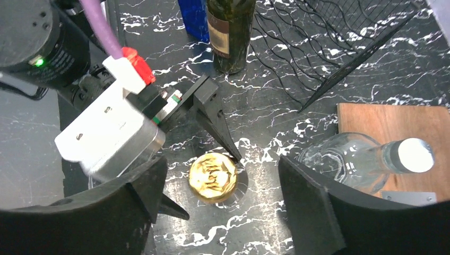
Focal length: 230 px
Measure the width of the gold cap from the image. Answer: about 2.7 cm
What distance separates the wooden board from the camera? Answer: about 45.2 cm
